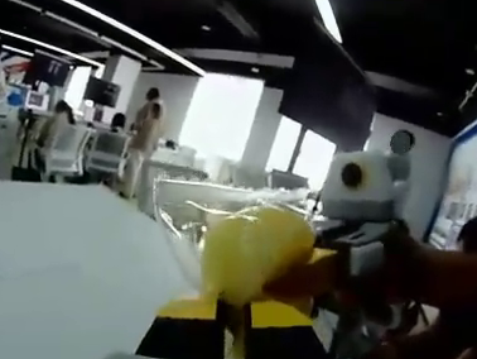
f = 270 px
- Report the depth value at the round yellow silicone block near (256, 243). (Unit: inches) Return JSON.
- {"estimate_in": 4.9}
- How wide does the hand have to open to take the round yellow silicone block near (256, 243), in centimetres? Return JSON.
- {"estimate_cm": 3.8}
